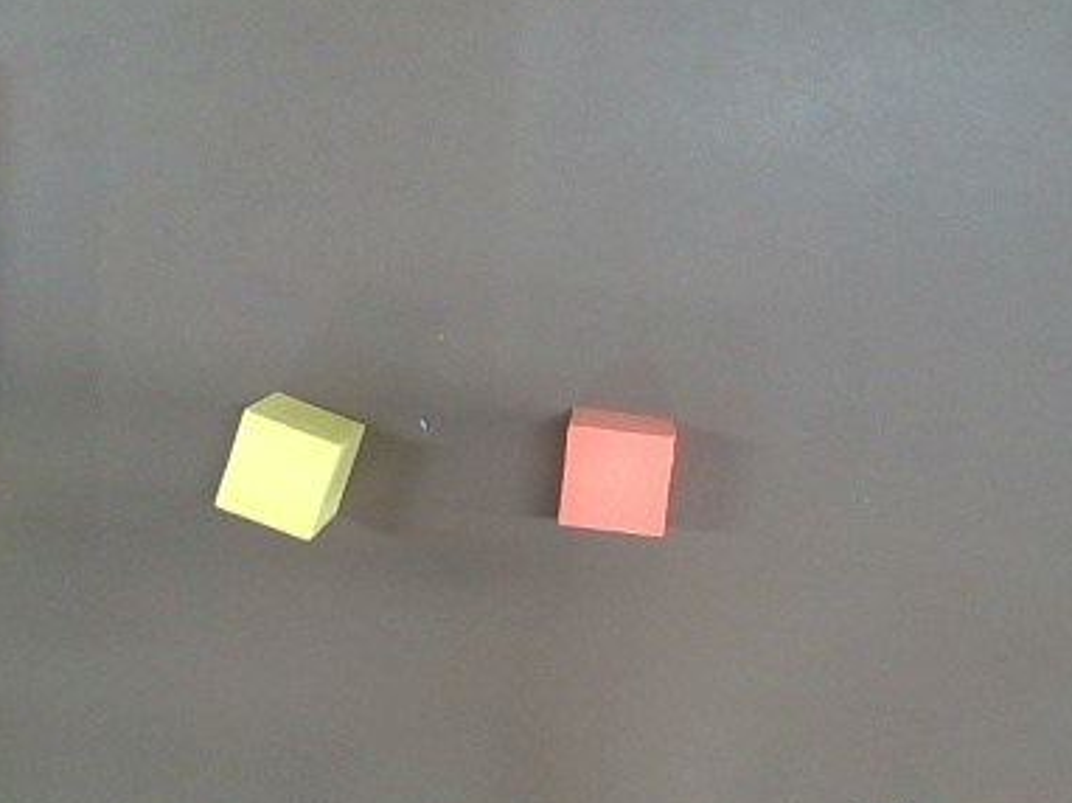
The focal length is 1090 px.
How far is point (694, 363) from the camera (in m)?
0.67
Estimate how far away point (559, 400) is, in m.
0.68
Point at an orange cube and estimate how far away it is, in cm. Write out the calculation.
Position in the image: (615, 456)
Edge pixels: (564, 466), (670, 478)
Size in pixels = √((670 − 564)² + (478 − 466)²) = 107 px
Physical size ≈ 6.1 cm
Depth = focal length × physical size / size in pixels = 1090 × 6.1 / 107 = 62.1 cm
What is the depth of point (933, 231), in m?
0.65
